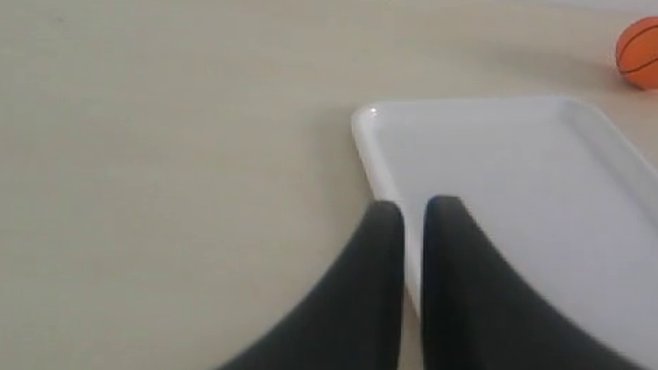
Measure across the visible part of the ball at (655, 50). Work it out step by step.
Physical span ≈ 5.7 cm
Edges: (655, 17), (655, 88)
Span in pixels = 88 - 17 = 71 px
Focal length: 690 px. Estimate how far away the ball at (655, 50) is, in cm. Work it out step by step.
Distance = focal length * physical span / span in pixels = 690 * 5.7 / 71 = 55.4 cm
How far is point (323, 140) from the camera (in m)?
0.45
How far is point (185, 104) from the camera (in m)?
0.46
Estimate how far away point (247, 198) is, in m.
0.39
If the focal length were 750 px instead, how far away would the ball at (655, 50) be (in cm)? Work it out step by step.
Distance = focal length * physical span / span in pixels = 750 * 5.7 / 71 = 60.2 cm
